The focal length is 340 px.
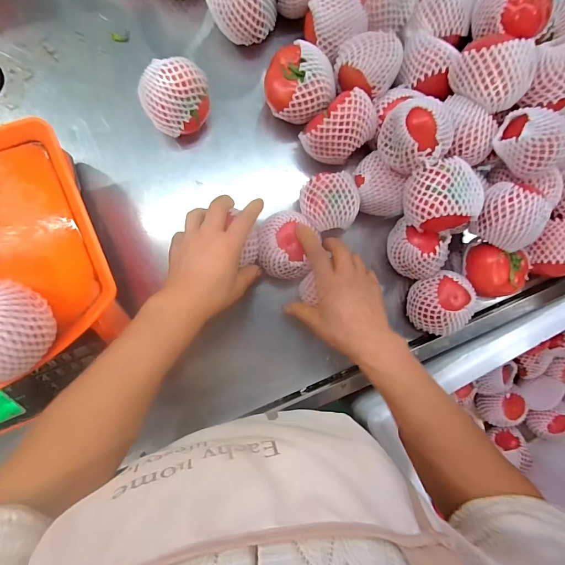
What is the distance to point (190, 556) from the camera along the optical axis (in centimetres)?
17.7

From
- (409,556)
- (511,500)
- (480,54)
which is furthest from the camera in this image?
(480,54)

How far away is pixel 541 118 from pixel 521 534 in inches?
15.95

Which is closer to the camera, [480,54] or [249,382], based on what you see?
[480,54]

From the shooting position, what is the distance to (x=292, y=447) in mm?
249

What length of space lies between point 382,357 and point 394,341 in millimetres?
22

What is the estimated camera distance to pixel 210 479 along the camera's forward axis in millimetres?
216

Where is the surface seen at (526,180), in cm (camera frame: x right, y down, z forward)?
(31.2, -13.0, 43.7)

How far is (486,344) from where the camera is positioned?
481mm

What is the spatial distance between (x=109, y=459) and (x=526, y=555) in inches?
12.62

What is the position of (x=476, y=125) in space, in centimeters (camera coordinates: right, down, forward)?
(22.6, -18.2, 39.7)

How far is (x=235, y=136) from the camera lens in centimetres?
46.8

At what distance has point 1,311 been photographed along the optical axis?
266mm

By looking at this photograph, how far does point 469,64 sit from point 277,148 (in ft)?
0.796

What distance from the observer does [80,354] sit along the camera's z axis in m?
0.375

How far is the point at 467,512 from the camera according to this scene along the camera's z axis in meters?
0.300

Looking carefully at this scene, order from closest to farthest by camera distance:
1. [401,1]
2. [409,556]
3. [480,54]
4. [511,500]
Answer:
[409,556]
[511,500]
[480,54]
[401,1]

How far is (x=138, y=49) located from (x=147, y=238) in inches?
10.03

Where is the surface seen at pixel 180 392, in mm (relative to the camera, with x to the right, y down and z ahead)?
(-146, 158, 491)

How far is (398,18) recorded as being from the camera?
438mm

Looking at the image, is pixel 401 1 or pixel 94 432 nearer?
pixel 94 432

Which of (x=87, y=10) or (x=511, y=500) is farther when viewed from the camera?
(x=87, y=10)

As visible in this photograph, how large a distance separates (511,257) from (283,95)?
35.3cm
